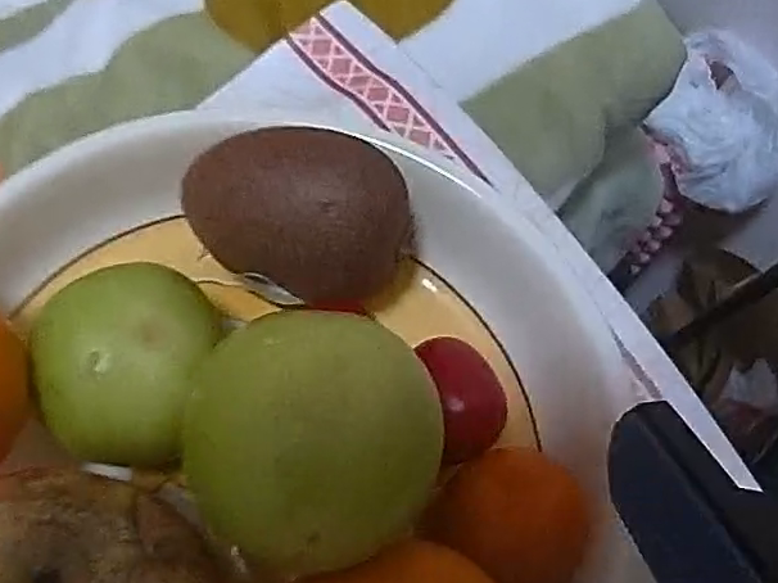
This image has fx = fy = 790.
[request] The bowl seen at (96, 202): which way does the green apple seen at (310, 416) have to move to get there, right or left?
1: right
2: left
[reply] 2
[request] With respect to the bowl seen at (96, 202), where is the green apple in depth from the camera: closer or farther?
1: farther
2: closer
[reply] 2
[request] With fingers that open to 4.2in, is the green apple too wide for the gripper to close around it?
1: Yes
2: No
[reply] 2
